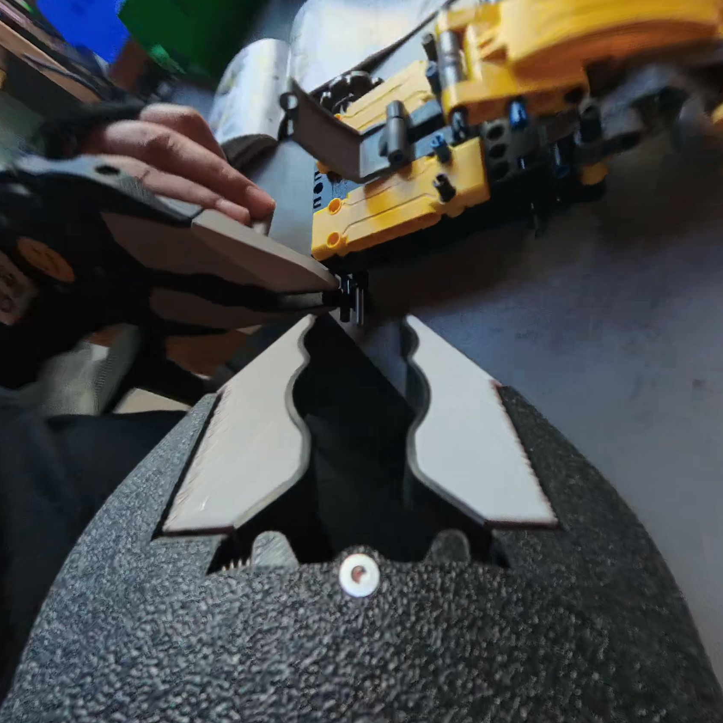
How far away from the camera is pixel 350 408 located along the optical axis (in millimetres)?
160

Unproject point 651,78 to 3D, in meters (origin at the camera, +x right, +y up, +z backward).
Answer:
(0.075, 0.073, -0.087)

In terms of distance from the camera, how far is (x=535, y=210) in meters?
0.125

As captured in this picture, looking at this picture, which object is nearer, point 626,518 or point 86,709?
point 86,709

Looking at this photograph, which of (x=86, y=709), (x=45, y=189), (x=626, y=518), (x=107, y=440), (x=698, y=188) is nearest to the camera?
(x=86, y=709)

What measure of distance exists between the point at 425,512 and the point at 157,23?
61.1 centimetres

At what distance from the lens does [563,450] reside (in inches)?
3.04

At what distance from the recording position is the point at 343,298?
16.1cm

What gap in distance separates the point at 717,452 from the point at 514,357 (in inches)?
2.19

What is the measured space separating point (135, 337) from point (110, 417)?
15.2 cm

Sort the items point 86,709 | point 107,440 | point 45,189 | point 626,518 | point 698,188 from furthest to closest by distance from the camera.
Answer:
point 107,440 > point 45,189 > point 698,188 > point 626,518 > point 86,709

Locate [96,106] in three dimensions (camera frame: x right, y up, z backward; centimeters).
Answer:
(-13.2, 12.7, -17.1)

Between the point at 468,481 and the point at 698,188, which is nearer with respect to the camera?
the point at 468,481

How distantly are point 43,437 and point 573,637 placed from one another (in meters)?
0.310

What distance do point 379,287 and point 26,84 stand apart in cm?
662.8

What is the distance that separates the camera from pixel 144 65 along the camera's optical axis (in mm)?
582

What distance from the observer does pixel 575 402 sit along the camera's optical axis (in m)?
0.108

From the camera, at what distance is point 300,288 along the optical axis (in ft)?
0.502

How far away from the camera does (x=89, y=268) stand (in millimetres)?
166

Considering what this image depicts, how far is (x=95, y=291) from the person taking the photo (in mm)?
178

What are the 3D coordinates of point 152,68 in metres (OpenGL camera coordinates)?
(-0.366, 0.515, -0.597)

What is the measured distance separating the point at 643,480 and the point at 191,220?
6.90 inches
